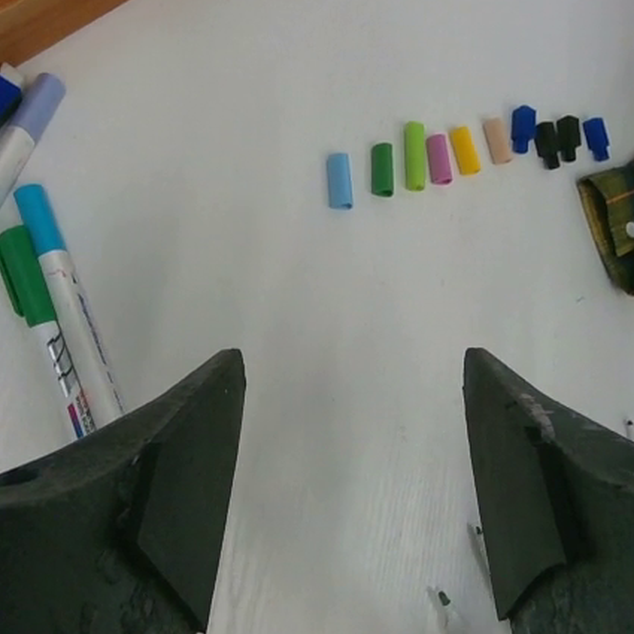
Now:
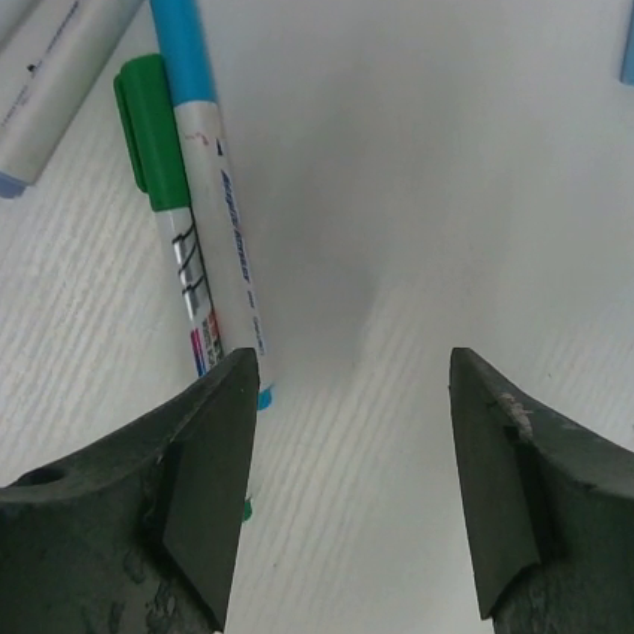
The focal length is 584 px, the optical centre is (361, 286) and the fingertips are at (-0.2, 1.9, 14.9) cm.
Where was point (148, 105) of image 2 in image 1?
[19, 255]
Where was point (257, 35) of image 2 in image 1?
[89, 206]
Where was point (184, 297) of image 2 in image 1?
[59, 382]
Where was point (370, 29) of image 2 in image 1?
[164, 196]
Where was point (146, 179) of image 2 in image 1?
[22, 306]
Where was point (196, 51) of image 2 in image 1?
[50, 220]
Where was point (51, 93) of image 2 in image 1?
out of view
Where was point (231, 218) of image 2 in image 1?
[88, 323]
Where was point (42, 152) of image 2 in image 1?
out of view
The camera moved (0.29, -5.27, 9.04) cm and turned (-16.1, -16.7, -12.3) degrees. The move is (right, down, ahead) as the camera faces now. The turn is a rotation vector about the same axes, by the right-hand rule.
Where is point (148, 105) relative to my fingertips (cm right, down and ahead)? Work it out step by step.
Match in image 1: (19, 255)
Lens distortion: small
Without the rotation = (19, 255) rotated by (16.1, 16.7, 12.3) degrees = (234, 44)
Shift in x = 234 - 148 = 86 px
Pixels from centre = 234 - 361 = -127 px
Depth = (focal length * move right - pixels from centre * move ahead) / shift = (584 * 0.29 - (-127) * 9.04) / 86 = (169.36 - (-1148.08)) / 86 = 1317.44 / 86 = 15.3 cm
Right of the camera = (x - centre x) * depth / focal length = (148 - 361) * 15.3 / 584 = -5.6 cm
Down from the camera = (y - centre y) * depth / focal length = (105 - 286) * 15.3 / 584 = -4.7 cm
From the fingertips = (right, down, depth) - fingertips = (-5.6, -4.7, 15.3) - (-0.2, 1.9, 14.9) = (-5.4, -6.6, 0.4) cm
Between the fingers? no
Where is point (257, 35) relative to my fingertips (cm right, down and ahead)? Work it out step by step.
Match in image 1: (89, 206)
Lens distortion: small
Without the rotation = (89, 206) rotated by (16.1, 16.7, 12.3) degrees = (301, 2)
Shift in x = 301 - 257 = 44 px
Pixels from centre = 301 - 361 = -60 px
Depth = (focal length * move right - pixels from centre * move ahead) / shift = (584 * 0.29 - (-60) * 9.04) / 44 = (169.36 - (-542.4)) / 44 = 711.76 / 44 = 16.2 cm
Right of the camera = (x - centre x) * depth / focal length = (257 - 361) * 16.2 / 584 = -2.9 cm
Down from the camera = (y - centre y) * depth / focal length = (35 - 286) * 16.2 / 584 = -7.0 cm
From the fingertips = (right, down, depth) - fingertips = (-2.9, -7.0, 16.2) - (-0.2, 1.9, 14.9) = (-2.7, -8.9, 1.3) cm
Between the fingers? no
